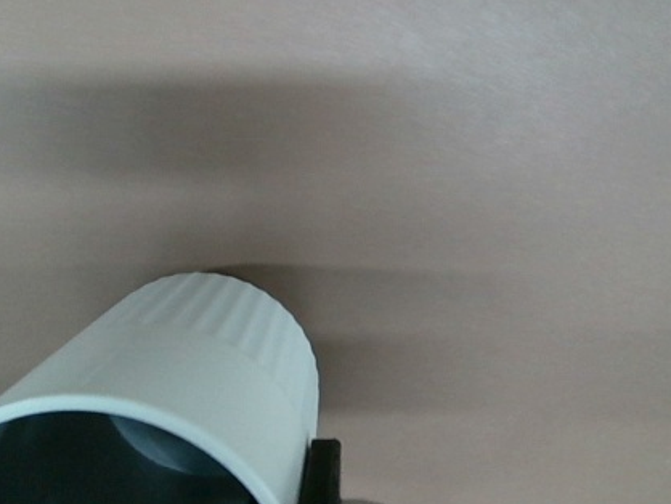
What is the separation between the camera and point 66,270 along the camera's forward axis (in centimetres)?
21.7

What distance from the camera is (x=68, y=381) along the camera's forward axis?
129 millimetres

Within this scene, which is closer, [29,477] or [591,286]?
[29,477]

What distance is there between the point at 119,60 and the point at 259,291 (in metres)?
0.087

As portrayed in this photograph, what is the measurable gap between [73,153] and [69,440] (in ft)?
0.301

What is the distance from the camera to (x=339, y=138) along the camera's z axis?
0.203m

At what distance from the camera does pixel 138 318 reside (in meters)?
0.167

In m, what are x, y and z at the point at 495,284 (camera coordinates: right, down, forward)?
(0.055, 0.011, 0.215)

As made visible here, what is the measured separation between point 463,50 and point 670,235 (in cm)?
9.5

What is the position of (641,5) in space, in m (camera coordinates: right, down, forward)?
(0.096, -0.077, 0.190)

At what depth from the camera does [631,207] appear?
0.207 meters

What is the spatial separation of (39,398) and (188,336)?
0.042 metres

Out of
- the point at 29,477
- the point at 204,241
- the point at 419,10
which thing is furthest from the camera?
the point at 204,241

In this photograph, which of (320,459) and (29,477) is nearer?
(320,459)

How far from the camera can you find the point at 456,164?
20.5 centimetres

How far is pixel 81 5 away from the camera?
0.194 meters

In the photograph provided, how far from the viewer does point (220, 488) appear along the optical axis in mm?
216

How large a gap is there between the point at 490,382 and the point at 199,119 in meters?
0.137

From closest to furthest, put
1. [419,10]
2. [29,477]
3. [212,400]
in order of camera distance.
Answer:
[212,400] < [29,477] < [419,10]

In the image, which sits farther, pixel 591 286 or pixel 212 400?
pixel 591 286

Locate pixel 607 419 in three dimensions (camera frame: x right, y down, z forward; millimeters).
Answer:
(101, 62, 227)

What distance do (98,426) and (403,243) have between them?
117 millimetres

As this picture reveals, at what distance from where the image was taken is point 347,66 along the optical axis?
19.7 cm
